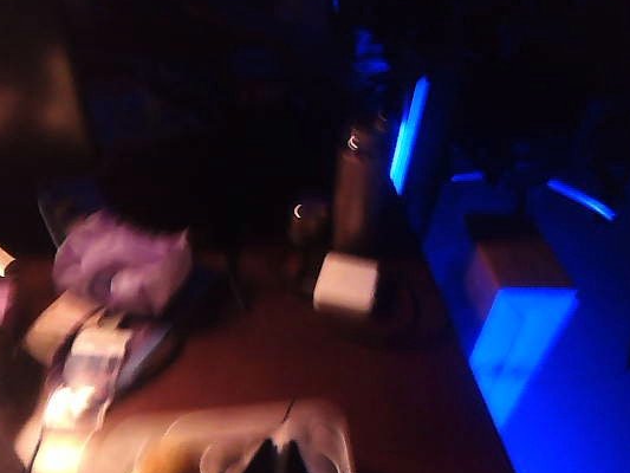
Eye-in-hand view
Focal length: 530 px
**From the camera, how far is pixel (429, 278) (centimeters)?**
Around 79 centimeters.

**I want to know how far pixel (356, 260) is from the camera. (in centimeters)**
About 76 centimeters.

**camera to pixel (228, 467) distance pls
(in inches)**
The camera is 20 inches from pixel (228, 467).

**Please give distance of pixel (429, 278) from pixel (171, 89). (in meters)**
About 0.60 meters, straight-line.

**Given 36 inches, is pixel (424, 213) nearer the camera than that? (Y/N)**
N

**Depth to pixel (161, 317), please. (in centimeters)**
Somewhere near 70 centimeters.

